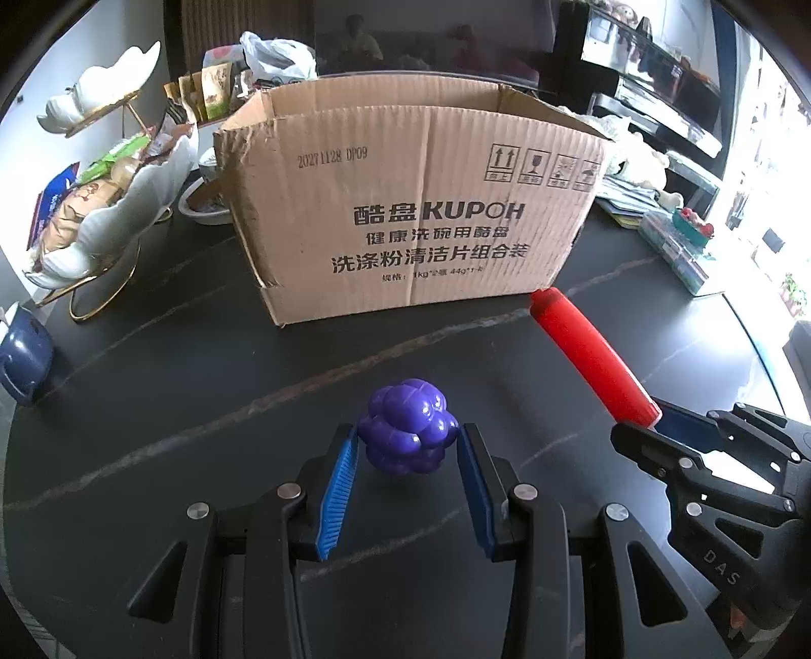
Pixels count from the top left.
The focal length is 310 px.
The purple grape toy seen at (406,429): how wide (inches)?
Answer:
Best guess: 1.3 in.
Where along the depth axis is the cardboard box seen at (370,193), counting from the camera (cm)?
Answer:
It's 14.6 cm away.
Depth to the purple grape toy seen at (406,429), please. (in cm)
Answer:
The depth is 10.4 cm.
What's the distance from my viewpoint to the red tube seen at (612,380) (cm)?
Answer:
Looks like 13.7 cm.
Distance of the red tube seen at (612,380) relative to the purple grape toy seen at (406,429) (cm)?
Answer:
Just about 11.2 cm.
